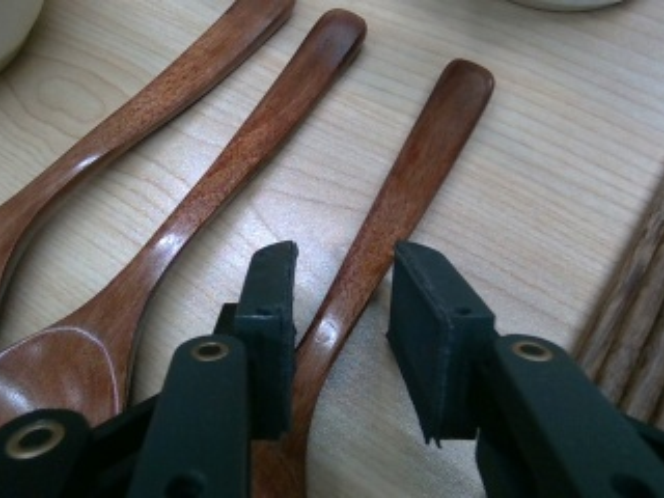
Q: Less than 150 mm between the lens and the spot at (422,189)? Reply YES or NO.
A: YES
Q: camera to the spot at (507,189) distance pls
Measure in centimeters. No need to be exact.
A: around 13 cm
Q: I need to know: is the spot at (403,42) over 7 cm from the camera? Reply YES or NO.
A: YES
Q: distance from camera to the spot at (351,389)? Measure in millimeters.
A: around 109 mm
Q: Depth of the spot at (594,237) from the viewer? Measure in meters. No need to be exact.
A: around 0.13 m
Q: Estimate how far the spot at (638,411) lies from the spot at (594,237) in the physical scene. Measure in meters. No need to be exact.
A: around 0.04 m
